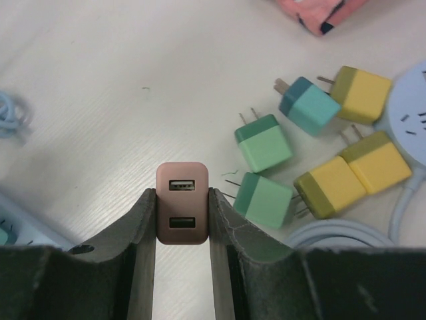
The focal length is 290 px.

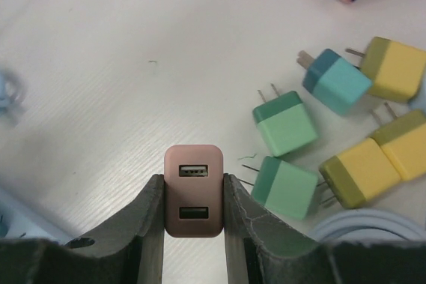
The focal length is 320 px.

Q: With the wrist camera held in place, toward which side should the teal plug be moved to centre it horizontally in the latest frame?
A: left
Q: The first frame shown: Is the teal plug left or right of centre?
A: right
